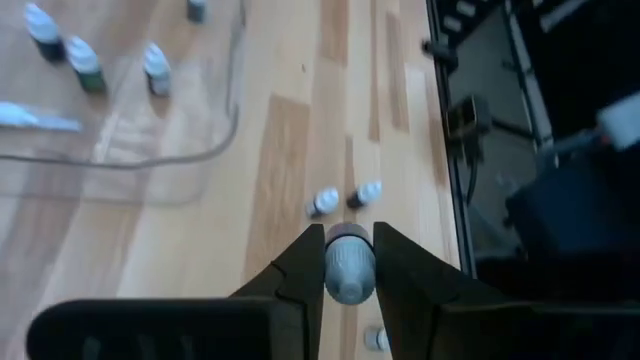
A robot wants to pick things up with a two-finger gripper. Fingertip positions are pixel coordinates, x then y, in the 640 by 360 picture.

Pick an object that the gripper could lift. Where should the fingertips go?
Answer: [[61, 79], [116, 73]]

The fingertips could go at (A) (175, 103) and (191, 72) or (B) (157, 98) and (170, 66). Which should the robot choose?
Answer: B

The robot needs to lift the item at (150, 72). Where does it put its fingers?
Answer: [[133, 78], [182, 81]]

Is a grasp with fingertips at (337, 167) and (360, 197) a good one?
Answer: No

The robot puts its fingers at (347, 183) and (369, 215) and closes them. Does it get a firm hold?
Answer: Yes

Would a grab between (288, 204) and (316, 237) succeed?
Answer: No

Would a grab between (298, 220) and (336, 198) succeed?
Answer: Yes

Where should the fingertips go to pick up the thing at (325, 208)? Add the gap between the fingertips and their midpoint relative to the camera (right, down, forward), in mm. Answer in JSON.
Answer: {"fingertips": [[304, 192], [330, 225]], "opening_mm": 40, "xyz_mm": [-5, 24, 308]}

